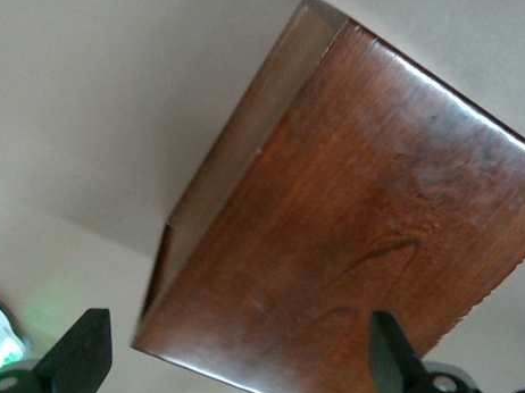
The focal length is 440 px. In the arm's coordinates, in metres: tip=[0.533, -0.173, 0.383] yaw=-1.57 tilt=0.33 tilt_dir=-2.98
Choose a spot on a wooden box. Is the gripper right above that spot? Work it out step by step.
Wooden box: at (356, 190)
Spot straight below the gripper: (239, 86)
Error right in the image ≈ 0.090 m
Error up in the image ≈ -0.036 m
Image right, in the arm's axes = (cos(yaw), sin(yaw)) = (cos(-1.57), sin(-1.57)) = (0.001, -1.000)
Image up, in the arm's axes = (-sin(yaw), cos(yaw)) = (1.000, 0.001)
Move = error right × image right + error up × image up = 0.090 × (0.001, -1.000) + (-0.036) × (1.000, 0.001) = (-0.036, -0.090) m
New position = tip + move = (0.533, -0.173) + (-0.036, -0.090) = (0.497, -0.263) m
Length of the move = √((-0.036)² + (-0.090)²) = 0.097 m
Lined up (within 0.02 m)? 0.097 ≥ 0.02, so no
